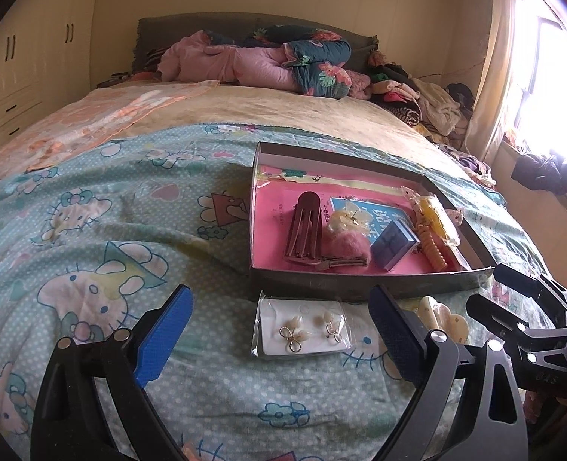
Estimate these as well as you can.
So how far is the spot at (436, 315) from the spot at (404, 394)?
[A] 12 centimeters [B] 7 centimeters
[B] 7 centimeters
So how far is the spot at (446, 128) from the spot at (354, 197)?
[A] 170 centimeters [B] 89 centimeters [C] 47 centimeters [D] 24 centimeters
[A] 170 centimeters
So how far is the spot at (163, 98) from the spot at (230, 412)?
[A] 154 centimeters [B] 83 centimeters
[B] 83 centimeters
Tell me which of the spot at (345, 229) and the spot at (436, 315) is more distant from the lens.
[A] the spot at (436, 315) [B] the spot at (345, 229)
[B] the spot at (345, 229)
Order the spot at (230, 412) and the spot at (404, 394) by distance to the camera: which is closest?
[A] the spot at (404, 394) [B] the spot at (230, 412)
[B] the spot at (230, 412)
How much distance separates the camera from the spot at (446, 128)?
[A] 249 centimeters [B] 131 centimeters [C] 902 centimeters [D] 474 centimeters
[B] 131 centimeters
